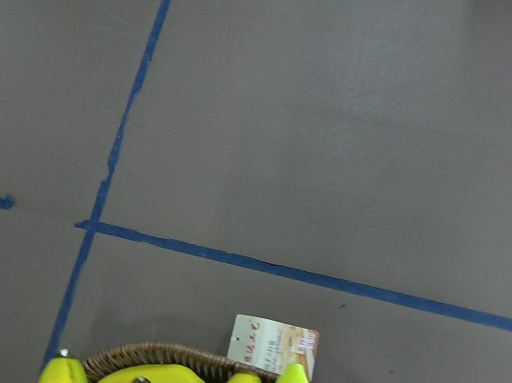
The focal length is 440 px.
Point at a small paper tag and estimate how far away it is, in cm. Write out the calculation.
Location: (268, 345)
Edge pixels: (232, 336), (315, 357)
Span in the image = √((315 − 232)² + (357 − 336)²) = 86 px
Actual span ≈ 7.3 cm
Depth = focal length × actual span ÷ span in the image = 440 × 7.3 ÷ 86 = 37.3 cm
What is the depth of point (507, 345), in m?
0.36
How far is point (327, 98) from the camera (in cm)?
42.1
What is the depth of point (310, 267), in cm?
39.0
